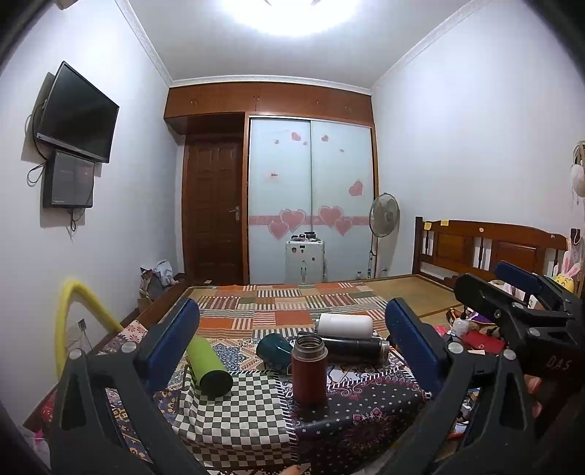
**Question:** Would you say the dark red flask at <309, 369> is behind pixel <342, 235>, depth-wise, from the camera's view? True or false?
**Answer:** false

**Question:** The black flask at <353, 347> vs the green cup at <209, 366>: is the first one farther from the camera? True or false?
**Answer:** true

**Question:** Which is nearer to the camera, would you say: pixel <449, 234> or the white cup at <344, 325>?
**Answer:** The white cup at <344, 325> is in front.

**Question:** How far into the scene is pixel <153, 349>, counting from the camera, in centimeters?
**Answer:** Roughly 6.8 cm from the viewpoint.

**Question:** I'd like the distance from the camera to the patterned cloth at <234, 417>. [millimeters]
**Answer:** That's 270 mm.

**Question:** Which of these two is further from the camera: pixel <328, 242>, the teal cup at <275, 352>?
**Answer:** It's pixel <328, 242>.

